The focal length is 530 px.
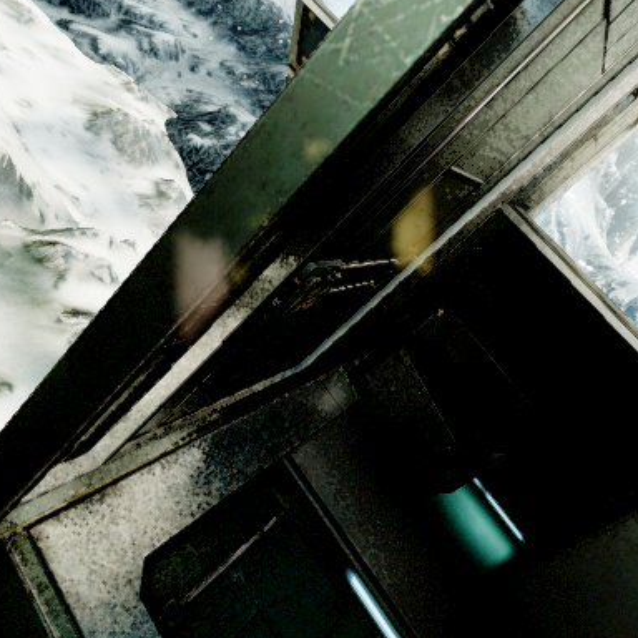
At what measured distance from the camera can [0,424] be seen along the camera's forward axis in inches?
146

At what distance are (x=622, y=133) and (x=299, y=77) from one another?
330 cm

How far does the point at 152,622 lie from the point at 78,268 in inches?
164

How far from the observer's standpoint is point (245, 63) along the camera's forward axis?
12.9 meters

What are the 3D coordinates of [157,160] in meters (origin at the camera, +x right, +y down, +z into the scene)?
(-2.58, -2.56, 8.25)

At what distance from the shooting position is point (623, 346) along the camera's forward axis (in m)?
3.15

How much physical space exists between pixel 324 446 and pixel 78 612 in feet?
4.46

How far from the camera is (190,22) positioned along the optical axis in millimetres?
12665

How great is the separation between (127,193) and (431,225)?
6648 millimetres

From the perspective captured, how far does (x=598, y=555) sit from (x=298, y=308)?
77.3 inches

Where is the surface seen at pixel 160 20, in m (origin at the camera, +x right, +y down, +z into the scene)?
(-3.75, -7.08, 11.82)

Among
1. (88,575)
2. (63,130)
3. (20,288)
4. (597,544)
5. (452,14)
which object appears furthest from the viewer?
(63,130)

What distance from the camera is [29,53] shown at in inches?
318

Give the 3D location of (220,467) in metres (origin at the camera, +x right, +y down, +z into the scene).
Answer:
(-0.38, 0.56, 2.14)

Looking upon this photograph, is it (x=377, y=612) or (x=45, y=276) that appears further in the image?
(x=45, y=276)

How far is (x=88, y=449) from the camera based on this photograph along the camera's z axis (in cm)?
150

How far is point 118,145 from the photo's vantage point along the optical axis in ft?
25.8

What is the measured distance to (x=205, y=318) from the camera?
3.95ft

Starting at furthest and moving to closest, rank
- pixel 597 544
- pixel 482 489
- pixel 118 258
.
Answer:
pixel 118 258 → pixel 482 489 → pixel 597 544

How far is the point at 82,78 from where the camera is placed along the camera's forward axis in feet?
28.8

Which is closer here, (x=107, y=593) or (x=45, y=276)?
(x=107, y=593)

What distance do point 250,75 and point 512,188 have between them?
1222 cm

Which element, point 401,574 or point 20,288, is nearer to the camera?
point 401,574
